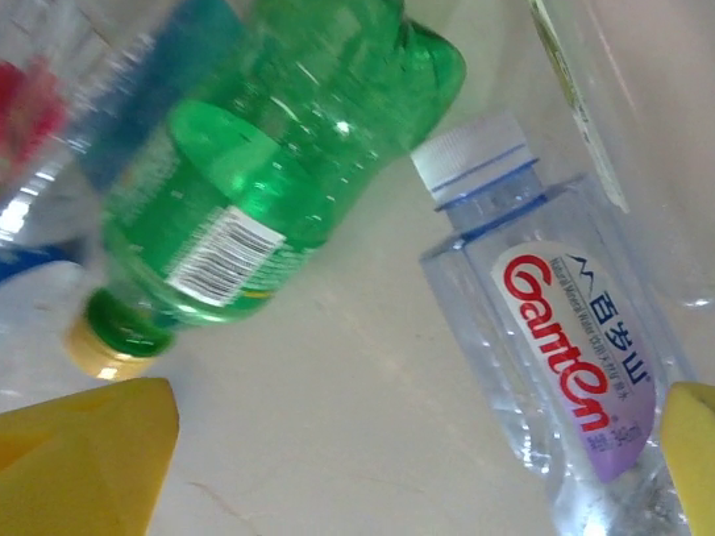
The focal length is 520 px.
**Question:** Working left-to-right across the frame, which of the white cap at (477, 153) and the bottle at (333, 84) gets handled last, the white cap at (477, 153) or the bottle at (333, 84)?
**Answer:** The white cap

**Question:** If you push the white cap at (477, 153) toward the centre of the photo, on which side of it are you, left or right?
**Answer:** Right

